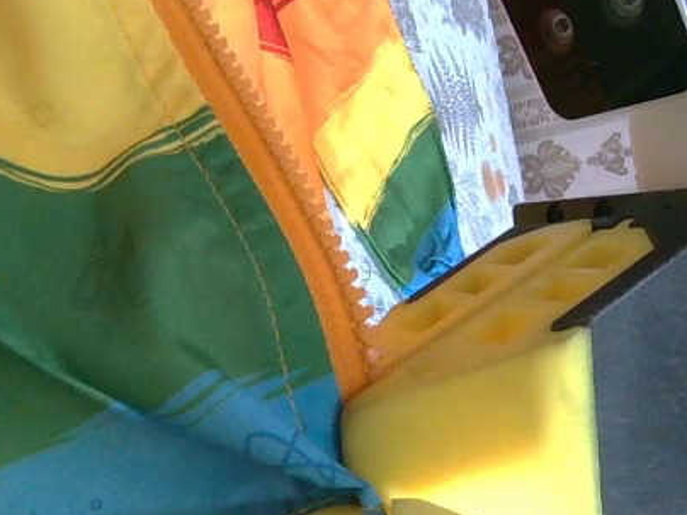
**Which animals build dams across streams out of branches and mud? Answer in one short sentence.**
Beavers build dams out of branches and mud.

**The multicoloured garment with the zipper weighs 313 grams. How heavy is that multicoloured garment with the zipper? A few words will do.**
313 grams

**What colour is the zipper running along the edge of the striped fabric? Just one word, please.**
Orange

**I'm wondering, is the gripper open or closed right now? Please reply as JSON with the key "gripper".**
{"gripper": "closed"}

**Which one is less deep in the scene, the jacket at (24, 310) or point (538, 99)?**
the jacket at (24, 310)

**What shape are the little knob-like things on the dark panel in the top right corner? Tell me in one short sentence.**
They are round.

